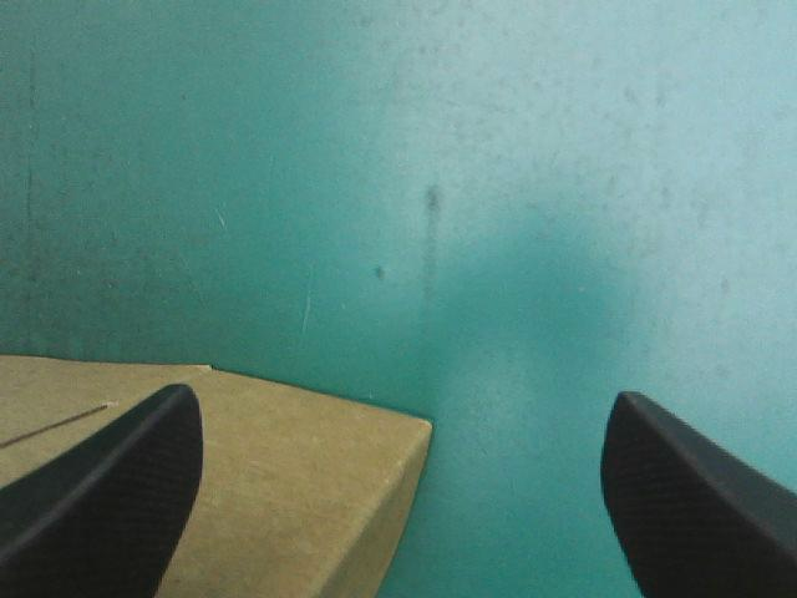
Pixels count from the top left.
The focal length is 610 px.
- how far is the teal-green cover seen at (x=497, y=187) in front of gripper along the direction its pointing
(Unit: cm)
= 13
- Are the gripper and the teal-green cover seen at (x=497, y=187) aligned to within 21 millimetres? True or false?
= false
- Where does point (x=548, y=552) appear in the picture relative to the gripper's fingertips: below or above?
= below
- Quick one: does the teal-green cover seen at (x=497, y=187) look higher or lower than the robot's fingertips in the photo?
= higher
